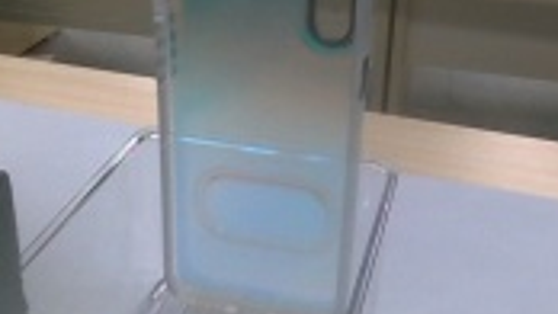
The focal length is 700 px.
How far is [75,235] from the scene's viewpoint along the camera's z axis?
0.255 m

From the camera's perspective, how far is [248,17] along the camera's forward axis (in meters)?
0.232

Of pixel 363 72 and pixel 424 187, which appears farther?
pixel 424 187

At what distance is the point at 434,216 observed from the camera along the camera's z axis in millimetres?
341

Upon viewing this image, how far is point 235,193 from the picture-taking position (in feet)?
0.885

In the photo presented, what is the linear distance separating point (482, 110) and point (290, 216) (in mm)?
1690

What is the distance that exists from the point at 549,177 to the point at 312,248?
0.208 m

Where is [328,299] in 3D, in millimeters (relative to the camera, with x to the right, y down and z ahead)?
(20, 58, 283)

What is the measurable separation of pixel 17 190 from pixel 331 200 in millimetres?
185

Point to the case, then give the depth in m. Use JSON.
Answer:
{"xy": [264, 123], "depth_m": 0.250}

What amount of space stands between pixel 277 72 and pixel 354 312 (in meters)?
0.098

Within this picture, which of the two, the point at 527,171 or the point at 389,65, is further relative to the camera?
the point at 389,65

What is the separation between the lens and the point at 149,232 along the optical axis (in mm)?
307

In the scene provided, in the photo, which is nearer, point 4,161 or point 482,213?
point 482,213

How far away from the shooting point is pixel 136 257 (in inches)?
11.92

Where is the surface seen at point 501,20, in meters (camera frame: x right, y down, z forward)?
(0.466, -0.284, 1.443)

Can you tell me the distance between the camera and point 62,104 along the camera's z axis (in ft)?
1.614

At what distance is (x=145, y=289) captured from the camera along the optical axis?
29.4 cm

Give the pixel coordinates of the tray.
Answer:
(91, 193)
